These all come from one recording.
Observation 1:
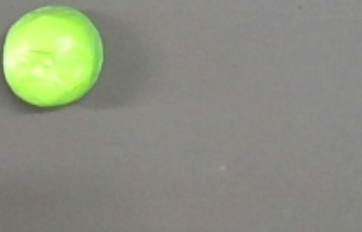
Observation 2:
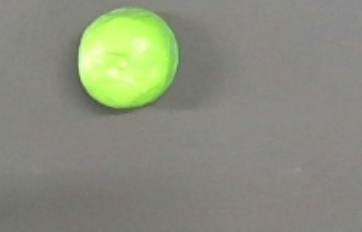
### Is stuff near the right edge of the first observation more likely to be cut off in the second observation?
yes

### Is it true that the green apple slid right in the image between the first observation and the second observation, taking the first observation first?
yes

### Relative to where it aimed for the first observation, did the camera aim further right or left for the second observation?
left

